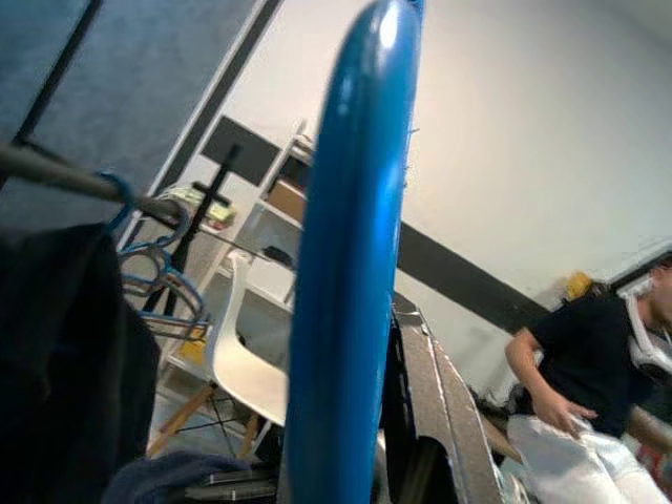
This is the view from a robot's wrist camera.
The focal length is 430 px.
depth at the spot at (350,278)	2.5 inches
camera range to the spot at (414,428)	2.6 inches
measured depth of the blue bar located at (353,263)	2.5 inches
